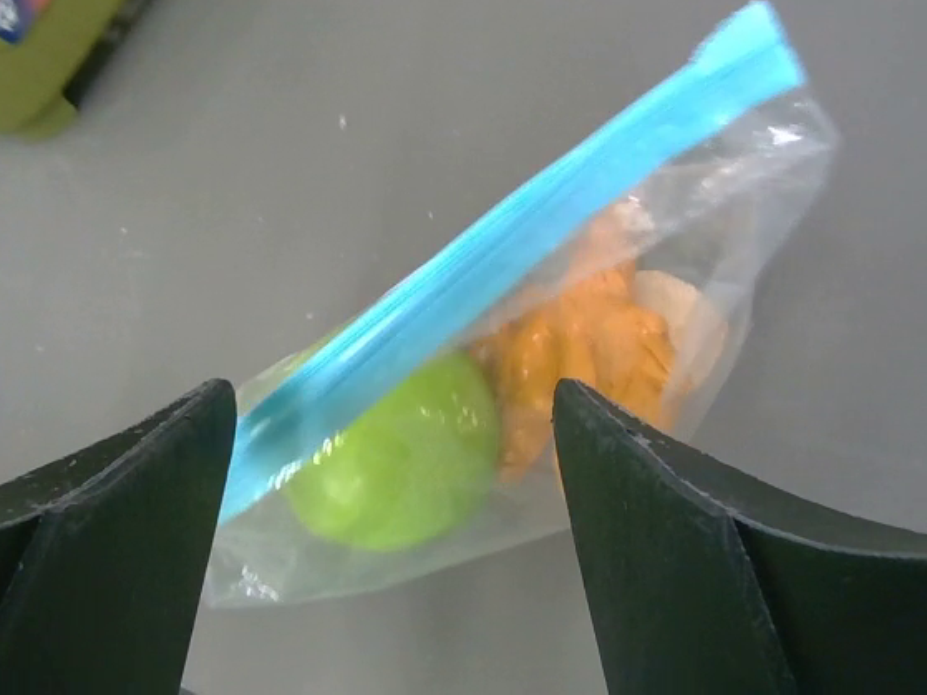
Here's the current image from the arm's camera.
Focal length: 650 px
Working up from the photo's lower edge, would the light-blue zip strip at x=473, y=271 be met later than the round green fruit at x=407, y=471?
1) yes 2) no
1

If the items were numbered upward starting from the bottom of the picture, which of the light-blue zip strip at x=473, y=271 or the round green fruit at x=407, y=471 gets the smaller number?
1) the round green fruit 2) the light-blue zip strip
1

